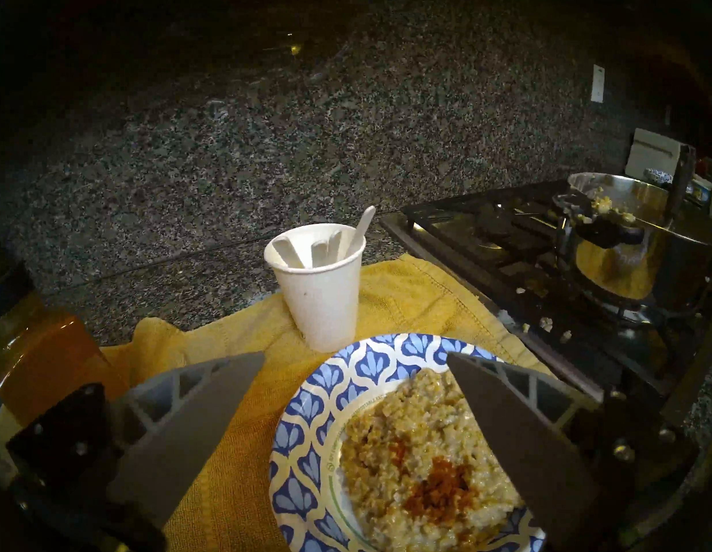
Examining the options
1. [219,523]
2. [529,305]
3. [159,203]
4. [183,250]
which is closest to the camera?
[219,523]

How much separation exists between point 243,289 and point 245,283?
17 mm

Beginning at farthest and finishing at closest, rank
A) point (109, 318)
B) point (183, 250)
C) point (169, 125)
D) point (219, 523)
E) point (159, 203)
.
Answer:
point (183, 250)
point (159, 203)
point (169, 125)
point (109, 318)
point (219, 523)

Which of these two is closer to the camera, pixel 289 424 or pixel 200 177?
pixel 289 424

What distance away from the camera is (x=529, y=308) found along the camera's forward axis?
291 mm

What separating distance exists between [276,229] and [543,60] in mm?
737

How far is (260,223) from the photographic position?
0.517 metres

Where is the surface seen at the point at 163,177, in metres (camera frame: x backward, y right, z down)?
(-0.417, -0.314, -0.161)

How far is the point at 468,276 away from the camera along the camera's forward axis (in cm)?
35.3

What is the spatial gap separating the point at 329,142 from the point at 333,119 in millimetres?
39

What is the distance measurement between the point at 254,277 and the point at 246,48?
352mm

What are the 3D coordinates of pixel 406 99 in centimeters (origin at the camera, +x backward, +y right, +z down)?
(-50.0, 9.7, -33.3)

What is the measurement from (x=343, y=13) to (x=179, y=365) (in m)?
0.557

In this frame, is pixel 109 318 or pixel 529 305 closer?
pixel 529 305

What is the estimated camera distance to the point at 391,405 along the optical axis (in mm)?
195

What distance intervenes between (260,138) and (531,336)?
47.8 centimetres

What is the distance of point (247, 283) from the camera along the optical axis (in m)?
0.401

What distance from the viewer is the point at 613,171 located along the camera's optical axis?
33.31 inches

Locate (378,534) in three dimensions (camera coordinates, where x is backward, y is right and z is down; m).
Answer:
(-0.134, 0.013, 0.145)

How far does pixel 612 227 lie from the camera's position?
0.580 feet

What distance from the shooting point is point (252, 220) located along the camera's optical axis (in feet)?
1.668

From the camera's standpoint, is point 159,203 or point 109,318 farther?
point 159,203

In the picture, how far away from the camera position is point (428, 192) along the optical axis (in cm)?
61.6
